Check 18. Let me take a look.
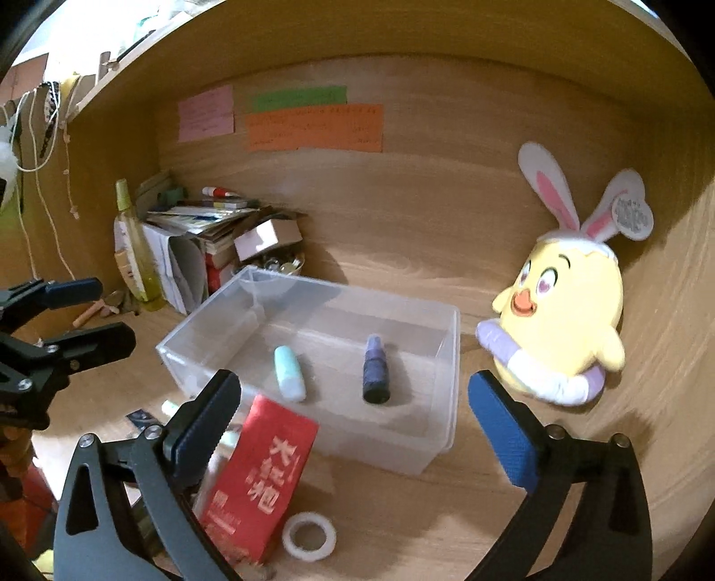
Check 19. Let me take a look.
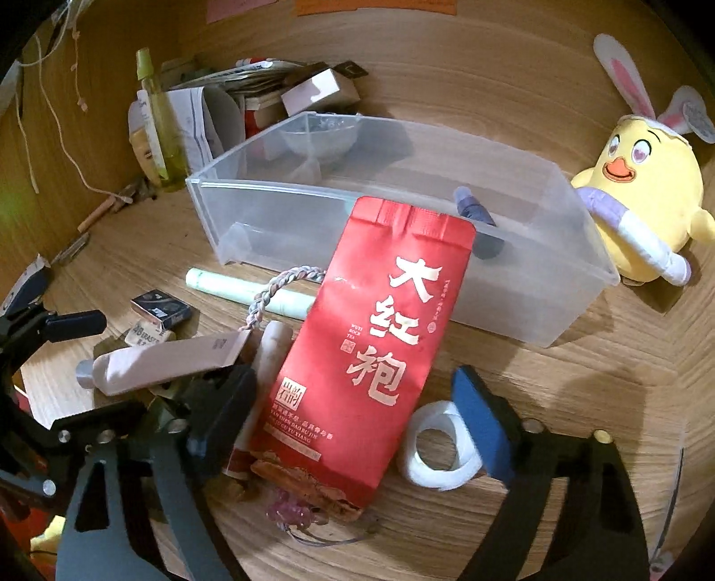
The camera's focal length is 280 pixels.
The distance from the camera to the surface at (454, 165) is 22.7 centimeters.
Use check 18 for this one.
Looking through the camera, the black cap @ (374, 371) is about 26.1 centimeters away.
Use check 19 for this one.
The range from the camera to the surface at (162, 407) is 9.5 centimeters.
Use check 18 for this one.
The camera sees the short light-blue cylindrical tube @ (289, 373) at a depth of 26.8 centimeters.
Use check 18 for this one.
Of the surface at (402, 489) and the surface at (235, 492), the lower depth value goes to the surface at (235, 492).
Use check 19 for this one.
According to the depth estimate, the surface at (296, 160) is 25.1 centimeters from the camera.
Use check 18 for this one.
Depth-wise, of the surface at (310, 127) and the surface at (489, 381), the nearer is the surface at (489, 381).
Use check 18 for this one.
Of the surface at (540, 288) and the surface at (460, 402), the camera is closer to the surface at (540, 288).
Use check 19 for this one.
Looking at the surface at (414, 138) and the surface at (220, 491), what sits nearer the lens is the surface at (220, 491).
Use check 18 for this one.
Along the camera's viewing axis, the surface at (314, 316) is 34.0 centimeters out.
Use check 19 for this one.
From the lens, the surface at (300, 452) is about 9.3 centimeters away.
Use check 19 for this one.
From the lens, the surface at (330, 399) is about 9.9 centimeters away.
